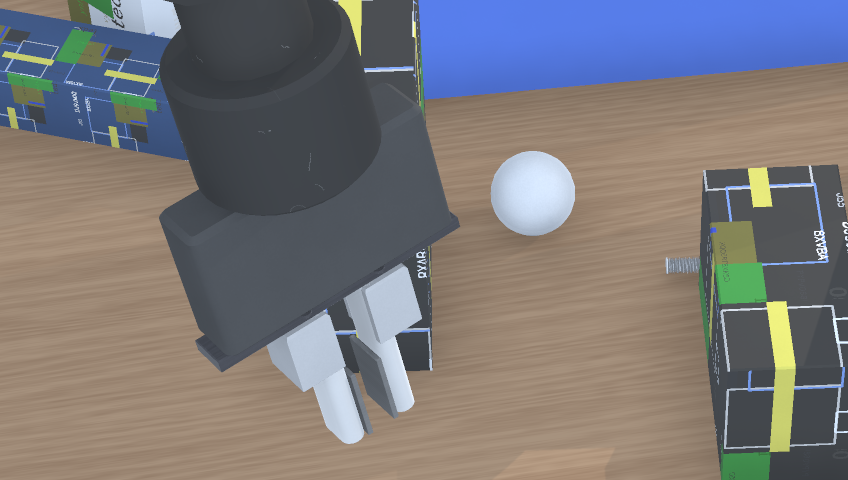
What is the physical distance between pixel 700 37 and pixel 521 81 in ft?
0.30

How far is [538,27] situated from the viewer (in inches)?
53.37

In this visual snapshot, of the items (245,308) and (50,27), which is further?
(50,27)

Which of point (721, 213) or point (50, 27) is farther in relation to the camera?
point (50, 27)

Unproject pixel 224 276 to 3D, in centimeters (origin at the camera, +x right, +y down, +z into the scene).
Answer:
(-7.3, 1.3, 102.1)

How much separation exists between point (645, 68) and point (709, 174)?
16.2 cm

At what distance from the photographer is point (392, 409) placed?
110.6 cm

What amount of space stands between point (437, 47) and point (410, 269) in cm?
18.5

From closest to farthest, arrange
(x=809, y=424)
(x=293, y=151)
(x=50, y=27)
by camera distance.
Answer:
1. (x=293, y=151)
2. (x=809, y=424)
3. (x=50, y=27)

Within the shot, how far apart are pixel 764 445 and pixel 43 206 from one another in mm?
380

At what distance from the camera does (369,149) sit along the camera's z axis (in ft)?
3.31

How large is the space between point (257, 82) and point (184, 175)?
15.03 inches

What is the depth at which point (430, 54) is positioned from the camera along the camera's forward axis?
1.36 meters

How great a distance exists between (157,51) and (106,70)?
2.7 cm

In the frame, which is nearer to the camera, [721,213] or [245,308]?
[245,308]

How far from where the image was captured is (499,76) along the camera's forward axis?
1377mm

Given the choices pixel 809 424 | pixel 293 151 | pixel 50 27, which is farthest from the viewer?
pixel 50 27

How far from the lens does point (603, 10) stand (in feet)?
4.43

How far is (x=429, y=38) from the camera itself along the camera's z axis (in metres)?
1.35

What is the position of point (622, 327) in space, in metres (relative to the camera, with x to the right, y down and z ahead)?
(0.091, 0.040, 1.272)

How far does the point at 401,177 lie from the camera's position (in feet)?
3.44

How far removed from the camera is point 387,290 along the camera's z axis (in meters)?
1.07

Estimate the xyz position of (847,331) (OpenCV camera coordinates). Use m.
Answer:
(0.177, 0.038, 1.162)
